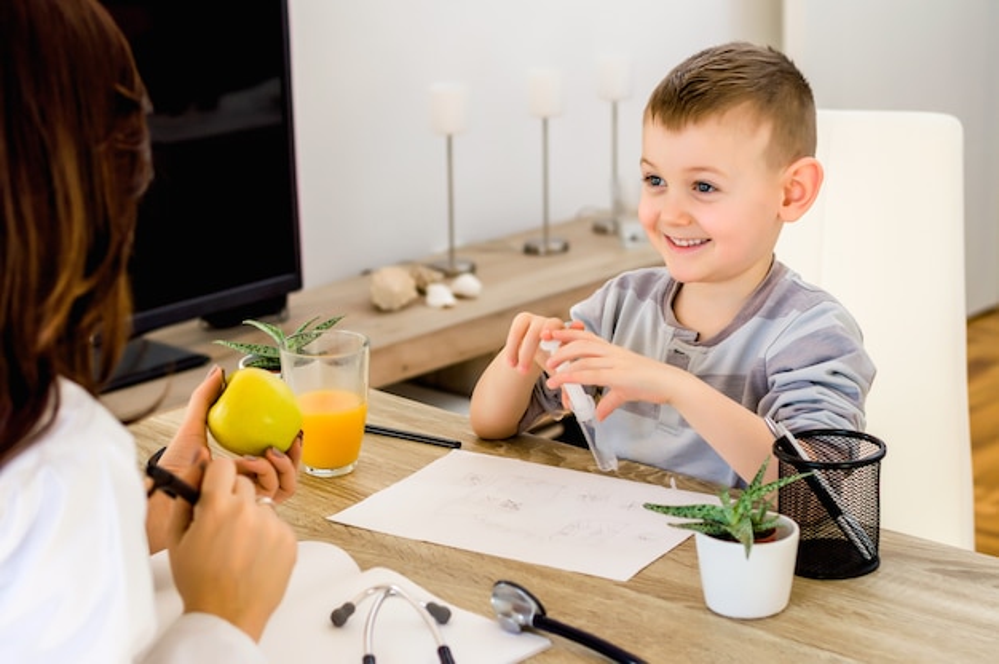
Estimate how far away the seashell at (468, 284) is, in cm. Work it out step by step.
Opposite edges: (449, 286), (482, 286)
Actual size ~ 6.9 cm
Apparent size = 482 - 449 = 33 px
Focal length ~ 1340 px
Depth = focal length * actual size / apparent size = 1340 * 6.9 / 33 = 280.2 cm
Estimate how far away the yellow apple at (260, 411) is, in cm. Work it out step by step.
Opposite edges: (207, 416), (302, 415)
Actual size ~ 8.6 cm
Apparent size = sqrt((302 - 207)**2 + (416 - 415)**2) = 95 px
Depth = focal length * actual size / apparent size = 1340 * 8.6 / 95 = 121.3 cm
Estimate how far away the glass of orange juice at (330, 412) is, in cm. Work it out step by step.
Opposite edges: (324, 331), (324, 477)
Actual size ~ 15.1 cm
Apparent size = 477 - 331 = 146 px
Depth = focal length * actual size / apparent size = 1340 * 15.1 / 146 = 138.6 cm
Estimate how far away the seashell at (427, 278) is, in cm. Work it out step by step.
Opposite edges: (411, 264), (423, 291)
Actual size ~ 6.5 cm
Apparent size = sqrt((423 - 411)**2 + (291 - 264)**2) = 30 px
Depth = focal length * actual size / apparent size = 1340 * 6.5 / 30 = 290.3 cm
